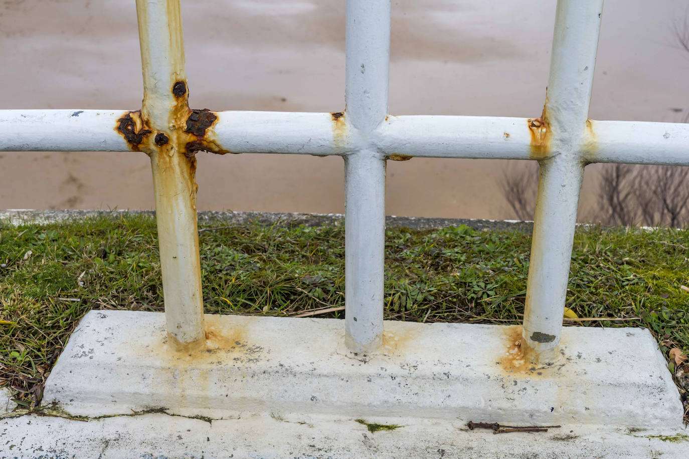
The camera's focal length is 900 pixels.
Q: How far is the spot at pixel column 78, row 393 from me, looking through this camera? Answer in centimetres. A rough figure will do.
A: The distance between the lens and the spot at pixel column 78, row 393 is 99 cm.
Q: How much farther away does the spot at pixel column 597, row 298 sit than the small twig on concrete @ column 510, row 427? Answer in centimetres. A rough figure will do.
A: The distance from the camera to the spot at pixel column 597, row 298 exceeds that to the small twig on concrete @ column 510, row 427 by 16 cm.
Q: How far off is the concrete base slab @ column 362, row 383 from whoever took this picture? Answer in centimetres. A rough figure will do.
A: In this image, the depth of the concrete base slab @ column 362, row 383 is roughly 98 cm.
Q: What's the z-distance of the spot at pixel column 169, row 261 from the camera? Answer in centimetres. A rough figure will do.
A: The camera sees the spot at pixel column 169, row 261 at a depth of 96 cm.
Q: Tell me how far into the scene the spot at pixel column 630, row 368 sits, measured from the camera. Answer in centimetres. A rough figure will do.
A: Looking through the camera, the spot at pixel column 630, row 368 is about 99 cm away.
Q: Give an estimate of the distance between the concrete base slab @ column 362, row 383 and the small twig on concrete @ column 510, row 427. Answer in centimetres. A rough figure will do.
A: The real-world distance between the concrete base slab @ column 362, row 383 and the small twig on concrete @ column 510, row 427 is approximately 16 cm.
